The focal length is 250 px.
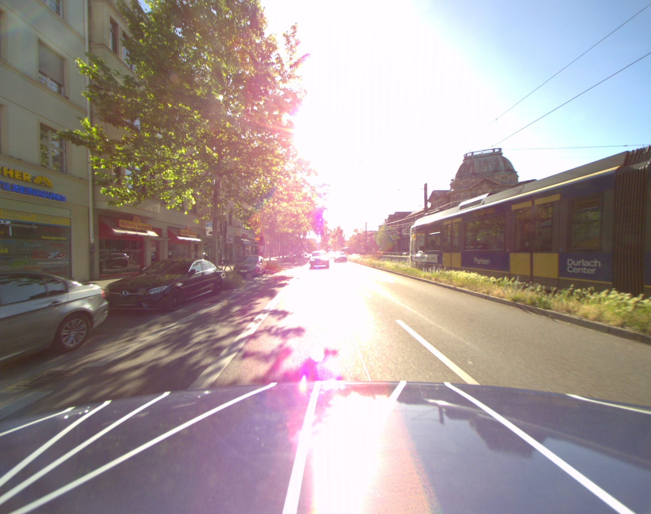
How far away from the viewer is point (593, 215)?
18.5ft

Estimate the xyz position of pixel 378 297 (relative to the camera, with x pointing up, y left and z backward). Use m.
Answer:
(-1.37, -1.79, -8.55)

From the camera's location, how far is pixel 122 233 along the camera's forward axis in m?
13.3

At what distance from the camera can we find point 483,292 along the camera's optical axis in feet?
25.7

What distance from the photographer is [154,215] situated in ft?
51.8

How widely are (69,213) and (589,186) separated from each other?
716 inches

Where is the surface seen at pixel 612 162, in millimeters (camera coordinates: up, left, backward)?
(1986, -6053, -5484)

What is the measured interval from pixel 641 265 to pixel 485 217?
4547 millimetres

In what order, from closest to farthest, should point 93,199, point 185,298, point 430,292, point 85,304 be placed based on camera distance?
point 85,304
point 185,298
point 430,292
point 93,199

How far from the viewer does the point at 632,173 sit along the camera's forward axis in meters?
4.92

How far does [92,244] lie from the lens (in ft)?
39.5

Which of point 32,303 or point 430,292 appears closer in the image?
point 32,303

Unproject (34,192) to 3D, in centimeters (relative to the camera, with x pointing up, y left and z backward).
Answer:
(255, 1151, -959)

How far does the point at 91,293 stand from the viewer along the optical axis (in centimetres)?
474

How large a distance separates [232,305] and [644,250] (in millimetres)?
9860

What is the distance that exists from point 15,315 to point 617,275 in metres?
10.2

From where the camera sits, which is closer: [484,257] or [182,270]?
[484,257]

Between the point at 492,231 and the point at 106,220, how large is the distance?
17.9 meters

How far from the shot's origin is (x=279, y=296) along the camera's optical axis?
31.8 feet

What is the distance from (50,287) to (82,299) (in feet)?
1.70

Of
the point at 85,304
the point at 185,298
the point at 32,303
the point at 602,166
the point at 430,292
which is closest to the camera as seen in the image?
the point at 32,303

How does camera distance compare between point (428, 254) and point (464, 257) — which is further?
point (428, 254)

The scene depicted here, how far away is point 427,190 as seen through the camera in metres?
22.6
